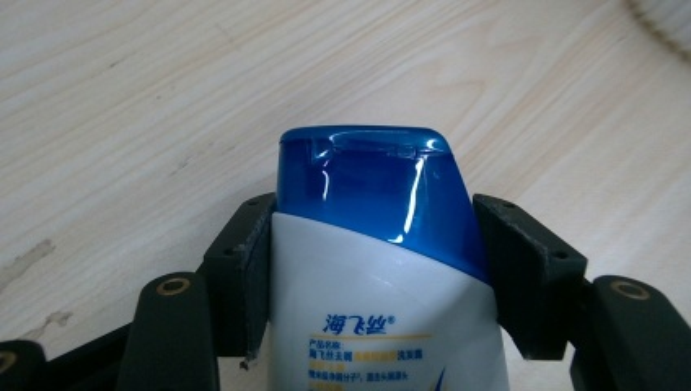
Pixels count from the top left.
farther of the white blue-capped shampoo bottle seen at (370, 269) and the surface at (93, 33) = surface at (93, 33)
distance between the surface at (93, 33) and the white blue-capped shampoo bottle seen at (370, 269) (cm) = 17.0
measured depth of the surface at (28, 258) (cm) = 12.9
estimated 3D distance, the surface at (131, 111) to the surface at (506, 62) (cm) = 17.1
